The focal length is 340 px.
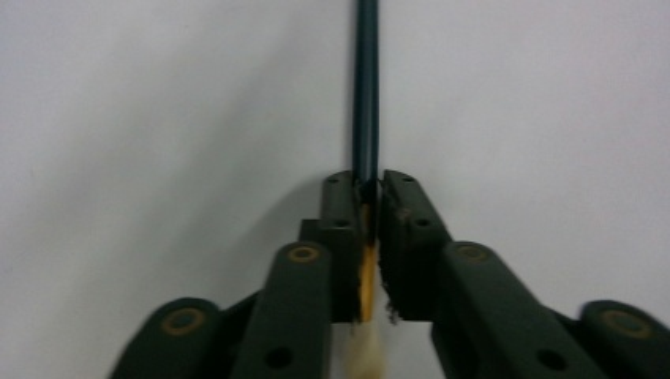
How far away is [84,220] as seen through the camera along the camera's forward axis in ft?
0.361

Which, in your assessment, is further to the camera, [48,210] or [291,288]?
[48,210]

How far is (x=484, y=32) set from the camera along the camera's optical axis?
108 millimetres

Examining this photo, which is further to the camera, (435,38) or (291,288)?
(435,38)

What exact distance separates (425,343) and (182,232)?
0.085 metres

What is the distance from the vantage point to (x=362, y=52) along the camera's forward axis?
106 millimetres

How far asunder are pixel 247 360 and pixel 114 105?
0.100 meters

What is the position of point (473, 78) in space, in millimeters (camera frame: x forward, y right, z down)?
(108, 44, -35)

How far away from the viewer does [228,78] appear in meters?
0.109

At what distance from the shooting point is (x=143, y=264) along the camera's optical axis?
110 mm

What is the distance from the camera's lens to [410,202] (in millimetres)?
81

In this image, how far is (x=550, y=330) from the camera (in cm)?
5.0

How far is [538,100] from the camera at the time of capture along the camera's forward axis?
4.27 inches

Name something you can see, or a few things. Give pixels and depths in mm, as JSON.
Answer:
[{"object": "dark pencil", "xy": [365, 87], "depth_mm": 106}]

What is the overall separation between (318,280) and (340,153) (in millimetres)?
56

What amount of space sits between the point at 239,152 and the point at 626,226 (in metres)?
0.126

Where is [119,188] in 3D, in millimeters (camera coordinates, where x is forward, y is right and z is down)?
(110, -70, 0)
